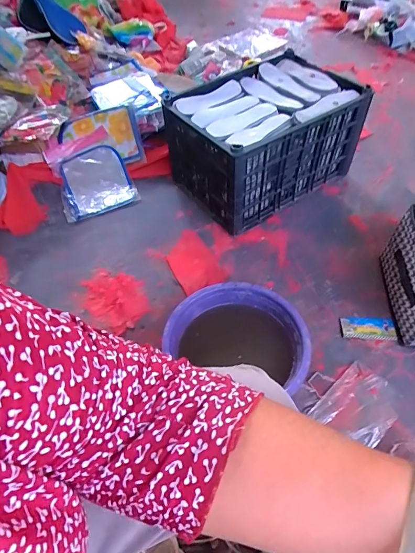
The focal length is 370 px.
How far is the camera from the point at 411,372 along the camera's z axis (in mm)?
800

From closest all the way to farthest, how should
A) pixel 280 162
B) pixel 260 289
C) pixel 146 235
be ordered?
pixel 260 289 → pixel 280 162 → pixel 146 235

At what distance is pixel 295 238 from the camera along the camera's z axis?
42.89 inches

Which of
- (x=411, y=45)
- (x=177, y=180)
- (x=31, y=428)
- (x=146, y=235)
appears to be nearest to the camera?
(x=31, y=428)

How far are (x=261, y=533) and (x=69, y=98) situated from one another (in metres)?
1.584

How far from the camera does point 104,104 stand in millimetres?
1445

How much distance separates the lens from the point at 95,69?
141.9 centimetres

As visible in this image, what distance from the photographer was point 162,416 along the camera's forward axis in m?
0.233

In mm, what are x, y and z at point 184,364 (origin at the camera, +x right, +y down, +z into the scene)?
(-17, 64, 270)

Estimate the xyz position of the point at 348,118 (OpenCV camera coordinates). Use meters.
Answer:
(0.395, -0.443, 1.029)

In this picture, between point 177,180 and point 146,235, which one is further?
point 177,180

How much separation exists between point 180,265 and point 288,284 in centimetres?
29.3

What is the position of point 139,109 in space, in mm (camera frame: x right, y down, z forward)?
(-231, -567, 1251)

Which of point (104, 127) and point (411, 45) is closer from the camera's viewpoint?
point (104, 127)

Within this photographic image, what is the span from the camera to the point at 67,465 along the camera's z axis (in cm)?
21.6

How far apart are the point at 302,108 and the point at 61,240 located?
2.643ft

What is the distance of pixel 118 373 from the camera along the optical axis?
0.235 metres

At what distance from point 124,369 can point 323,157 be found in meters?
1.029

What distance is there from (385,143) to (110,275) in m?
1.085

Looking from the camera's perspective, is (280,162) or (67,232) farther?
(67,232)

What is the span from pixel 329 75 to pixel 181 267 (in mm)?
713

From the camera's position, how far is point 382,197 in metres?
1.201

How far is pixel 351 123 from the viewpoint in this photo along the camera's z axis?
1057 mm
